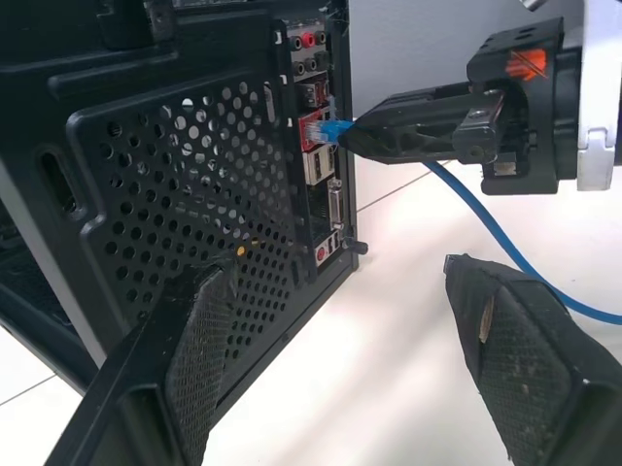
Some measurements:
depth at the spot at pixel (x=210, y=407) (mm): 79
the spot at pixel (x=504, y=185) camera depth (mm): 155
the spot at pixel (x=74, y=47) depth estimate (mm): 114
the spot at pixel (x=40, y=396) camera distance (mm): 236
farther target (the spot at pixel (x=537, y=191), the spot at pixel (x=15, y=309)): spot at pixel (x=15, y=309)
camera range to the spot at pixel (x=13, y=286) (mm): 318
